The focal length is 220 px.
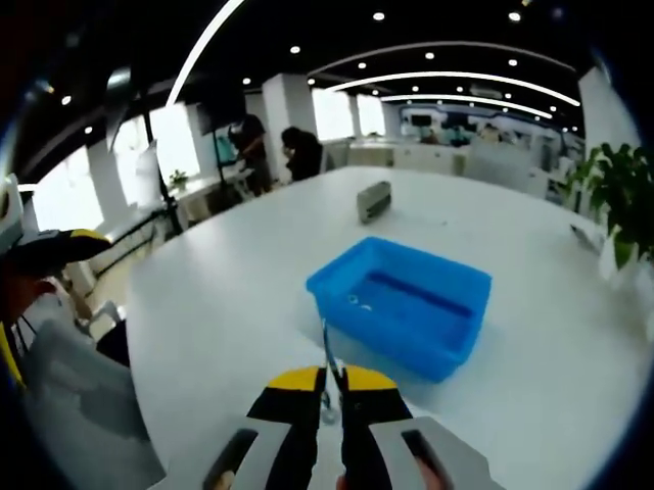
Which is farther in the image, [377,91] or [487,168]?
[377,91]

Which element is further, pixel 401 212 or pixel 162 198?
pixel 162 198

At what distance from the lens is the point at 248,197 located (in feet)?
7.686

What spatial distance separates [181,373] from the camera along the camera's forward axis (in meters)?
0.185

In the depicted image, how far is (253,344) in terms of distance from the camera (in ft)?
0.731

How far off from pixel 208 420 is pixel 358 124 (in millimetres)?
6441

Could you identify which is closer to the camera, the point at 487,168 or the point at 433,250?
the point at 433,250

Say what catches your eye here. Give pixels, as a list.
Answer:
- tweezers [328, 357]

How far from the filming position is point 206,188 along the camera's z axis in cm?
180.0

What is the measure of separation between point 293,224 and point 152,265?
410 millimetres

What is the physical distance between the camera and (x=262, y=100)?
146.16 inches

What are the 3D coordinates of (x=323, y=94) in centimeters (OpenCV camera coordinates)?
(-17.8, -414.7, 427.7)

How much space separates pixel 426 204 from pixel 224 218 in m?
0.616

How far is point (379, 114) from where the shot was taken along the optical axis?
5265 millimetres

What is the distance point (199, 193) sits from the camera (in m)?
1.776

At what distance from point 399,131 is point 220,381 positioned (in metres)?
6.708

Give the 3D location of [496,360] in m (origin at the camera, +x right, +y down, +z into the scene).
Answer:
(0.170, 0.104, 0.155)

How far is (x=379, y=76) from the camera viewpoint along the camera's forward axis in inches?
140.84
